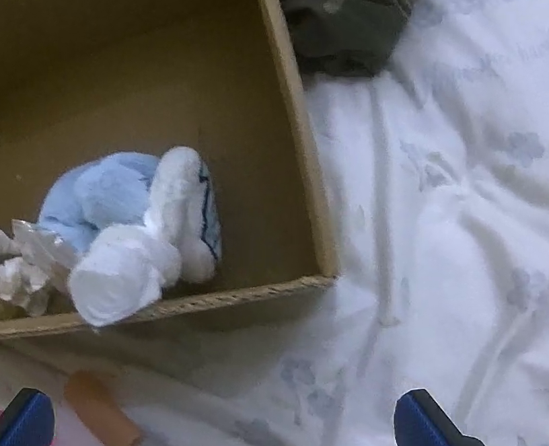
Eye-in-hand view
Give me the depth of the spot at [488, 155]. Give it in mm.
approx. 209mm
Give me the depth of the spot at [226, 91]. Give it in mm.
approx. 229mm
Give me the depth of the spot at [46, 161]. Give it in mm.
approx. 244mm
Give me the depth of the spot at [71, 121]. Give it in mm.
approx. 245mm
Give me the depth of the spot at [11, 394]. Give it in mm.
approx. 203mm
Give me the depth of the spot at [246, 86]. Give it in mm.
approx. 227mm
